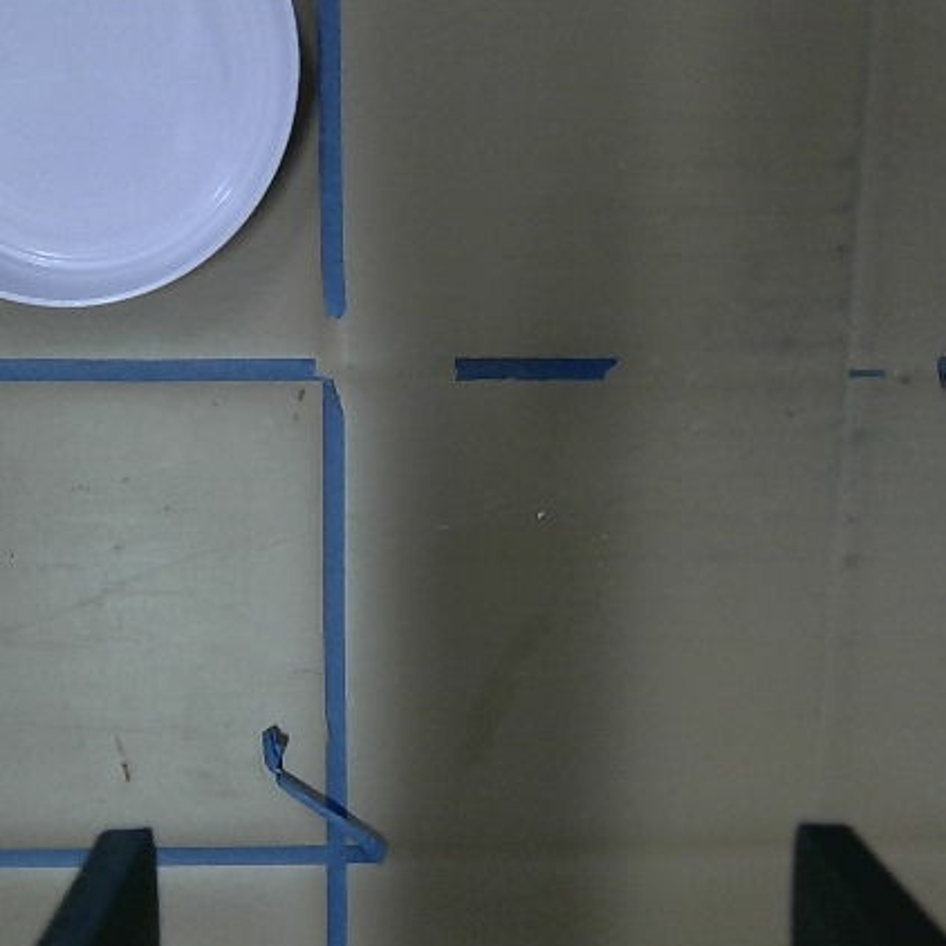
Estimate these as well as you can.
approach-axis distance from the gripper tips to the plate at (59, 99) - 30.9 centimetres.
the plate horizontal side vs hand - Left.
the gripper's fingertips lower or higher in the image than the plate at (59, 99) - Lower.
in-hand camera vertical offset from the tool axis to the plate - Up 18.4 centimetres.
